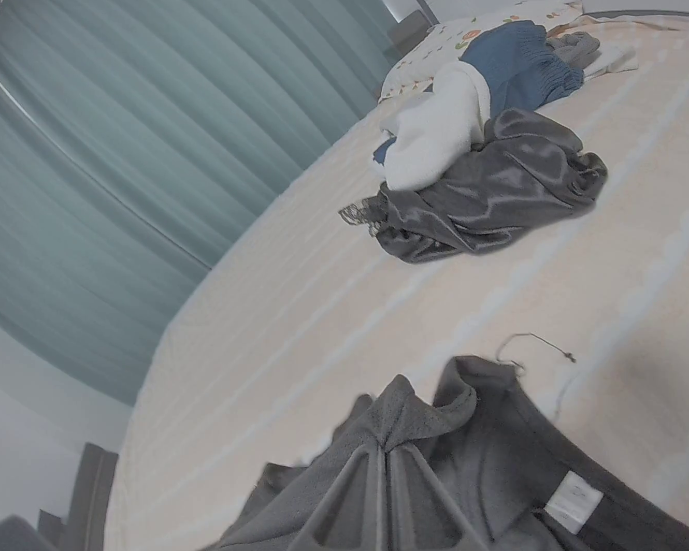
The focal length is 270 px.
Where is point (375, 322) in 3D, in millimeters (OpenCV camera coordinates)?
(29, 44, 251)

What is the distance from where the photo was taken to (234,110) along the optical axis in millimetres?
1231

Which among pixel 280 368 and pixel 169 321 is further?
pixel 169 321

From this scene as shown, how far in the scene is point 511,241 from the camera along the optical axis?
0.193 meters

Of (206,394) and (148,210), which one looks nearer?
(206,394)

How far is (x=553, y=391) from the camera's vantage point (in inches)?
4.46

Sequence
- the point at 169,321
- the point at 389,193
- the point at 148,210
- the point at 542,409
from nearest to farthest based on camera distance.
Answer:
the point at 542,409 < the point at 389,193 < the point at 148,210 < the point at 169,321

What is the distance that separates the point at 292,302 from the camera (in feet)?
1.317

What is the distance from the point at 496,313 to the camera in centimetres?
16.9

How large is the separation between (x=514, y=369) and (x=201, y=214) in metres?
1.616

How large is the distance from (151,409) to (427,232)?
979mm

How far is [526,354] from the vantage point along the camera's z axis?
0.451 ft

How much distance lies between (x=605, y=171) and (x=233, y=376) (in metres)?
0.528

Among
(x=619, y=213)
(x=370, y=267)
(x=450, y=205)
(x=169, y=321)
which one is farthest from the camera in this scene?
(x=169, y=321)

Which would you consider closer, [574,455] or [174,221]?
[574,455]

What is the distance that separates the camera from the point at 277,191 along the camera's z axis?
4.830ft

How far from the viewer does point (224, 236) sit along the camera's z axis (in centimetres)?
150.9

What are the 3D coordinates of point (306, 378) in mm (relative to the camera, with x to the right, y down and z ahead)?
(-41, 107, 269)

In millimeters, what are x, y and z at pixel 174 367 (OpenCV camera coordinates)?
(-542, 274, 749)

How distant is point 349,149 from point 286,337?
665mm

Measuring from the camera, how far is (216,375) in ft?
1.490

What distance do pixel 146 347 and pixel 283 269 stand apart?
1.845 meters

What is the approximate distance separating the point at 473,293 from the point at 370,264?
0.473 ft
